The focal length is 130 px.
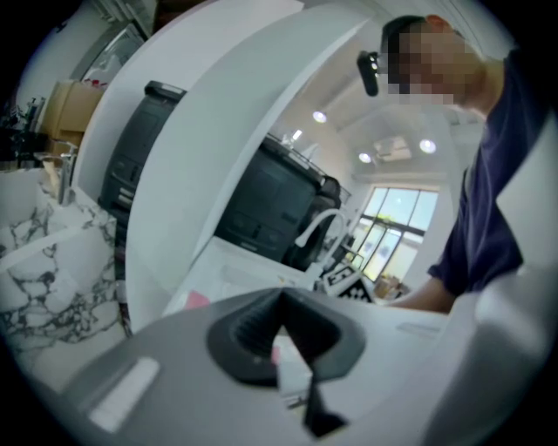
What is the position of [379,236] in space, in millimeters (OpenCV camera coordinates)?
(3988, 519, 4535)

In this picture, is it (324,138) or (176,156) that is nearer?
(176,156)

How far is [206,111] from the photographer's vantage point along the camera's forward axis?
0.224 metres

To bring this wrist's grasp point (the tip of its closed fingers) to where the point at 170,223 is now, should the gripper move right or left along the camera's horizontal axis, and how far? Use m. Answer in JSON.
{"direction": "left", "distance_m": 0.280}

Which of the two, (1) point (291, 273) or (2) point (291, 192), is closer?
(1) point (291, 273)

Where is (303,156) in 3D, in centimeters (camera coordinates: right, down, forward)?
(104.9, -306.8, 551.3)

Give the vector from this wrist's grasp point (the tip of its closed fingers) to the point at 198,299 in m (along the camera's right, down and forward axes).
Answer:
(-0.183, 0.108, 0.119)

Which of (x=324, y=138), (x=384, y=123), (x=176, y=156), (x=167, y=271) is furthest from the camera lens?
(x=324, y=138)

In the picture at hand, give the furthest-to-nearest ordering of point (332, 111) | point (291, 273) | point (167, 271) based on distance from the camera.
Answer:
point (332, 111) → point (291, 273) → point (167, 271)

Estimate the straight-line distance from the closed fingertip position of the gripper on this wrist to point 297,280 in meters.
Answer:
0.512

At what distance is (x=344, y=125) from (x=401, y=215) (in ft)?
14.097

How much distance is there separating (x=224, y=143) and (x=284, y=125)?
6129 millimetres

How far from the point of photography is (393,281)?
3060 millimetres

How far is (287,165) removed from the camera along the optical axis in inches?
27.62

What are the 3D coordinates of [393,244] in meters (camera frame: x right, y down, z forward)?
(4.165, 0.766, 3.923)

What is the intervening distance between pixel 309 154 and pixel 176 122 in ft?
20.171

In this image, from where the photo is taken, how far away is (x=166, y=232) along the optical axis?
0.269 metres

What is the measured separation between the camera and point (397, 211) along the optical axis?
13.766 ft

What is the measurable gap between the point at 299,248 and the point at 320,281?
2.752 feet

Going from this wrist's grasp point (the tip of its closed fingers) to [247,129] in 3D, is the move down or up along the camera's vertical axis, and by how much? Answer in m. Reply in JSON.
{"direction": "up", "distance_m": 0.271}

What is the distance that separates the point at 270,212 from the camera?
74.3 centimetres

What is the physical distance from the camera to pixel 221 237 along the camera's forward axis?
691 mm

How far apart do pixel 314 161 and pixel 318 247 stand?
18.391ft

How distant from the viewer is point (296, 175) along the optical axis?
73.6 cm

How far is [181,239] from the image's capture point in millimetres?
284

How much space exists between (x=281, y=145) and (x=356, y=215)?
245.63 inches

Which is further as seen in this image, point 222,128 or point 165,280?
point 165,280
